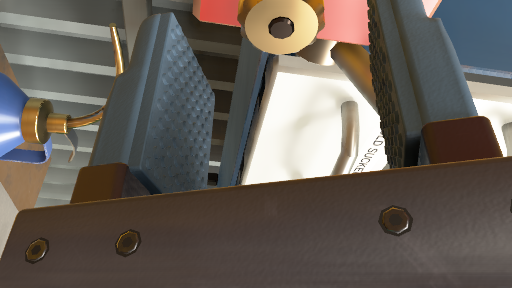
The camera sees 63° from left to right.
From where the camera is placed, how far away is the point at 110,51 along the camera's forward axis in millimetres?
621

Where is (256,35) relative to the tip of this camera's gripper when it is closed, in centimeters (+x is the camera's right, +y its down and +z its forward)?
(-0.7, -0.4, 0.8)

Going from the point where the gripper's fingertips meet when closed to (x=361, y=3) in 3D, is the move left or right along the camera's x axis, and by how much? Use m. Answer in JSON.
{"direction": "right", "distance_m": 0.031}

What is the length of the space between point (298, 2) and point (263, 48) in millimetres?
21

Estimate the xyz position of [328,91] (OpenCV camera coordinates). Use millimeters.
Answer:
(49, -35, 284)

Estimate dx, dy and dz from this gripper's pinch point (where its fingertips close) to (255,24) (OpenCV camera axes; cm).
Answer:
(-0.7, -0.7, 0.4)

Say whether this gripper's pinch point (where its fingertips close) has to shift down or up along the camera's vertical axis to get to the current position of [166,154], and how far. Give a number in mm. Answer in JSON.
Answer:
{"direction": "down", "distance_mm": 33}

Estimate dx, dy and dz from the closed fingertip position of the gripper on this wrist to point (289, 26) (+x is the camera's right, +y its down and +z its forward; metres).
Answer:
(0.003, -0.006, 0.003)

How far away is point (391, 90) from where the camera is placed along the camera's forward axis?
0.289 ft

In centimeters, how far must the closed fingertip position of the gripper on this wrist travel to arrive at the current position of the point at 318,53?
6.9

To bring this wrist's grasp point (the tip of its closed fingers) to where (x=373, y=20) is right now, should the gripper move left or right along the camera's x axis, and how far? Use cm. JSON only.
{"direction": "right", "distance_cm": 2.2}

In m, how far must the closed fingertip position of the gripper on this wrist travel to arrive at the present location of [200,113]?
0.032

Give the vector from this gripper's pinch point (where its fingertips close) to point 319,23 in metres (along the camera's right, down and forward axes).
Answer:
(0.013, -0.007, 0.004)

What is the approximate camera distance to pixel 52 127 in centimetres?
36.1

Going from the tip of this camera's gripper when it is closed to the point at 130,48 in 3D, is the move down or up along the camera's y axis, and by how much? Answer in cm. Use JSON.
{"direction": "up", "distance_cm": 9.4}

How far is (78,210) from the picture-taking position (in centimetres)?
7.7

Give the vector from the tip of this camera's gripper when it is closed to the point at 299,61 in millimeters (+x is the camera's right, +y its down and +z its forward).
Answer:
(21, -23, 147)

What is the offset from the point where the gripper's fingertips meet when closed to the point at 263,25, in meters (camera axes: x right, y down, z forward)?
(-0.005, -0.007, 0.004)

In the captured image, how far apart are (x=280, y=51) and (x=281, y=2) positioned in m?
0.019

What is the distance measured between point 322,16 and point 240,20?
2.6 cm
